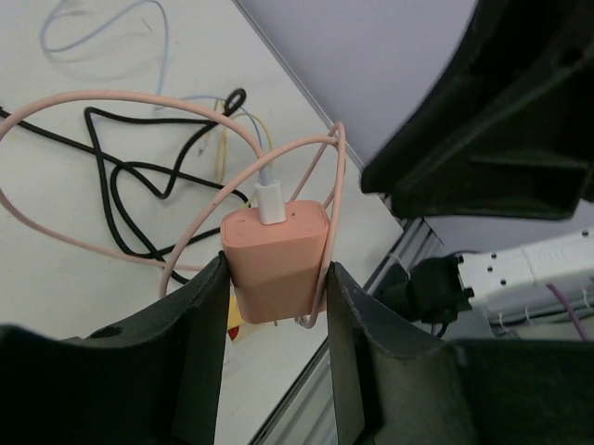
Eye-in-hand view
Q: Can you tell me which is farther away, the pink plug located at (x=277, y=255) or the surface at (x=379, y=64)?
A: The surface at (x=379, y=64).
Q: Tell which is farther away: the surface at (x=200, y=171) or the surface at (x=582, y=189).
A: The surface at (x=200, y=171).
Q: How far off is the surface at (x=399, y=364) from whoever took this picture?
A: 51 millimeters.
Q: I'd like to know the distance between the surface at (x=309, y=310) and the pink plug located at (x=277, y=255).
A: 32 millimeters.
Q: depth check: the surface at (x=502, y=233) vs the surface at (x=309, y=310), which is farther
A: The surface at (x=502, y=233).
